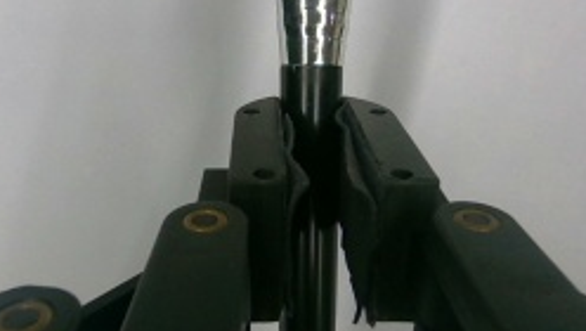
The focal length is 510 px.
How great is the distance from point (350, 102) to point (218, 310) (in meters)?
0.057

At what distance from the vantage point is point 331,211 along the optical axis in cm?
10.2

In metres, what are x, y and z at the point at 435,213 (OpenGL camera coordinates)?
(0.022, -0.007, -0.079)

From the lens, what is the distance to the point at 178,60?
6.36 inches

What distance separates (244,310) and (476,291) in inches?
1.13

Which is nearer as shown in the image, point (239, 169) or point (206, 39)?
point (239, 169)

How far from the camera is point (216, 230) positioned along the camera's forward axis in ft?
0.242

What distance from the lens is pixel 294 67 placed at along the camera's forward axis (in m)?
0.095

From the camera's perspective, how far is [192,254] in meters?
0.069

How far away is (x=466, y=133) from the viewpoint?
16.2 centimetres

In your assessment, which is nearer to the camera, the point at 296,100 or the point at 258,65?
the point at 296,100

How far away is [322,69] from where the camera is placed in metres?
0.096

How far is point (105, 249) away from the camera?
163 mm

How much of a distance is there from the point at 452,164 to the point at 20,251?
5.57 inches

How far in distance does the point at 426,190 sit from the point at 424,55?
0.302ft

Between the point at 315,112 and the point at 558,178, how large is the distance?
10.2 centimetres

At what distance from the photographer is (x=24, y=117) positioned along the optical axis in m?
0.162

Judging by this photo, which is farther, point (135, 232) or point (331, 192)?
point (135, 232)

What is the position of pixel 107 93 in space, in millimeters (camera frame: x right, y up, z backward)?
(-59, 23, -162)

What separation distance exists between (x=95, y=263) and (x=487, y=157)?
129 mm

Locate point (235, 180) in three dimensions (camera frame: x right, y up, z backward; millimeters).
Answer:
(-9, -2, -80)
